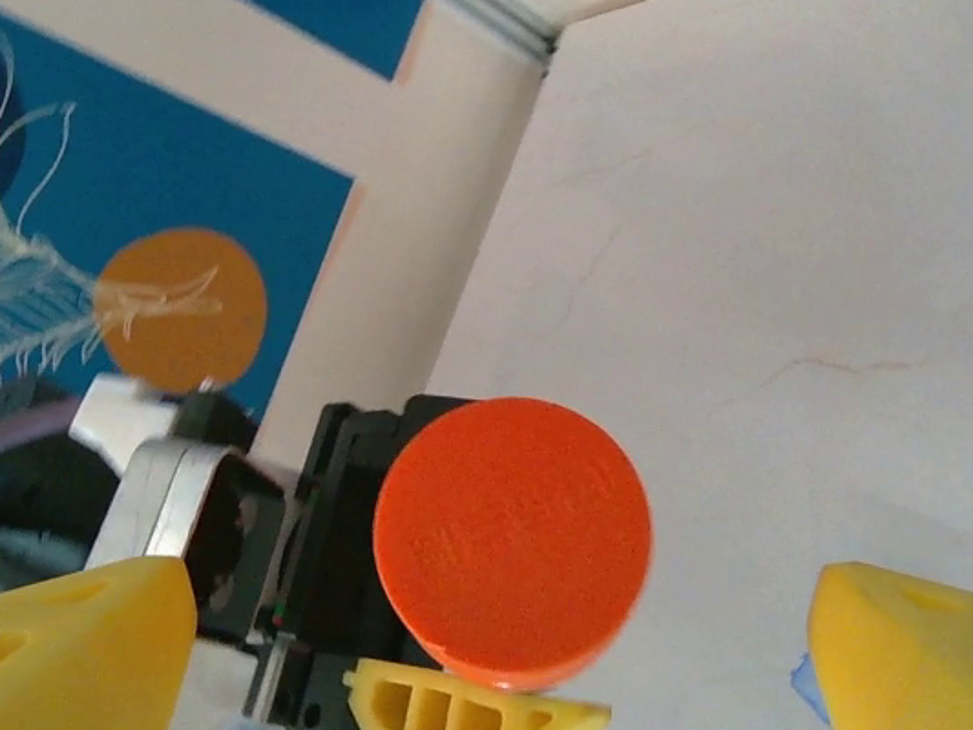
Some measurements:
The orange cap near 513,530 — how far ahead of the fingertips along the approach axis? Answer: 0.030m.
